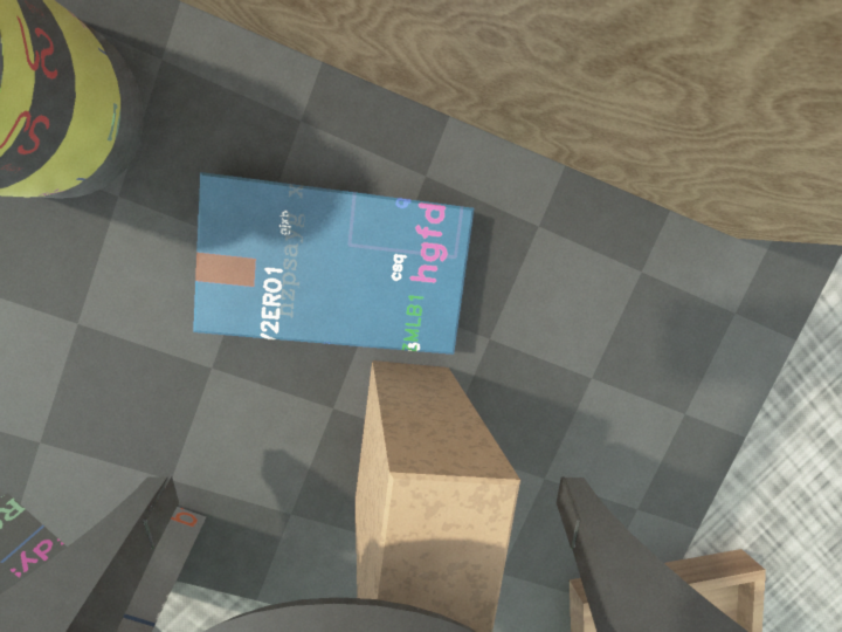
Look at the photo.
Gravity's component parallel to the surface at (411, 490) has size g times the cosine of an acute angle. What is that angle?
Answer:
~90°.
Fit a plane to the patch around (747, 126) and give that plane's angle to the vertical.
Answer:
~0°.
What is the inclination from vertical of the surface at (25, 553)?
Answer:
~41°.
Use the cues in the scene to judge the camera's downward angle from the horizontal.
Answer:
~76°.
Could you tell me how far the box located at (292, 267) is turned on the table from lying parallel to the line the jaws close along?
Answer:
~6°.
